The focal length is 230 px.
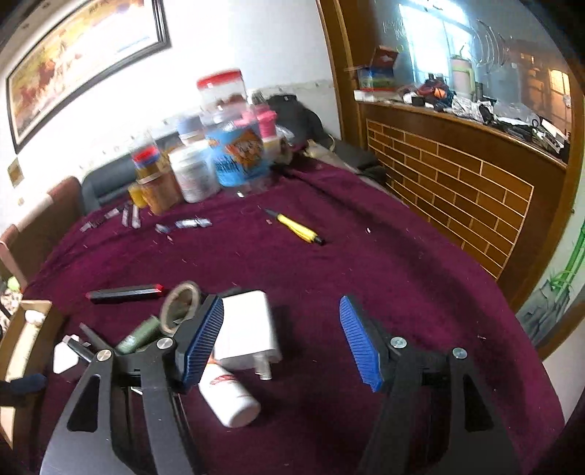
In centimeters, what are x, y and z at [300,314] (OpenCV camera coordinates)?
(1.8, 6.5, 19.1)

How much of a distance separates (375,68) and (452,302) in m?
1.12

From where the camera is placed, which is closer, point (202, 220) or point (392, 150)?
point (202, 220)

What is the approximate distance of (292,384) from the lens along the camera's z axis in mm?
140

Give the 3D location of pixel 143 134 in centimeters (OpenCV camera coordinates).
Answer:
(-102.6, -79.0, 132.2)

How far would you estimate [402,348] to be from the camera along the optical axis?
2.73 inches

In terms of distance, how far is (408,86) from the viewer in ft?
2.70

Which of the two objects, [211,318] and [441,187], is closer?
[211,318]

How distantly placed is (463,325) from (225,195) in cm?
42.0

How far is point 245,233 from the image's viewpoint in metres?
0.31

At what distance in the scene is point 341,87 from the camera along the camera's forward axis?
4.031ft

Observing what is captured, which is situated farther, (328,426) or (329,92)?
(329,92)

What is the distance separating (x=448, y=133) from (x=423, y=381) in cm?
83.1

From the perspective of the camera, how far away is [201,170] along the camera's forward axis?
0.40m

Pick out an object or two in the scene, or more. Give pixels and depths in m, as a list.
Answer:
- yellow utility knife (296,228): 0.282 m
- small white bottle (229,393): 0.117 m
- white plug adapter (248,329): 0.157 m
- wooden brick-pattern partition (456,182): 0.596 m

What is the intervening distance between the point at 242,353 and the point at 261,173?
0.32 meters

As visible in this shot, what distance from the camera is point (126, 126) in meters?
1.25

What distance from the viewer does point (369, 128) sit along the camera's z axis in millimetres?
1079
